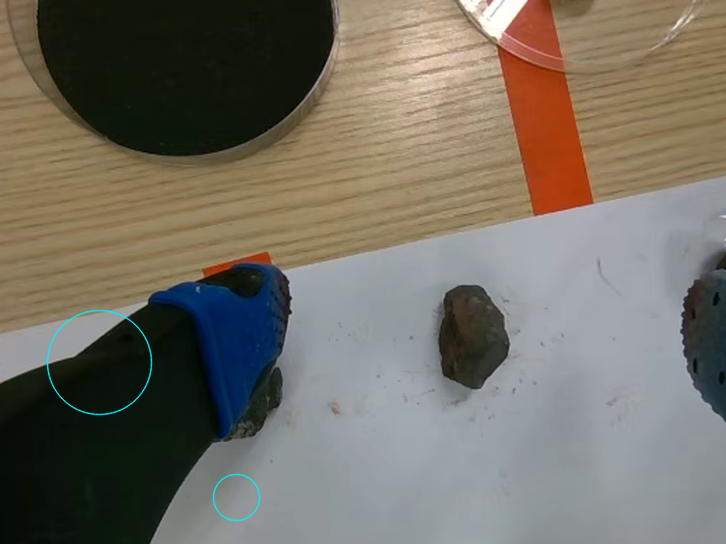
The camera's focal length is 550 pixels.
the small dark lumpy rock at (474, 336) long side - 30 mm
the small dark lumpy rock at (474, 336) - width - 21 mm
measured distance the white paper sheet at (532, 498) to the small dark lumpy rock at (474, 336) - 61 mm
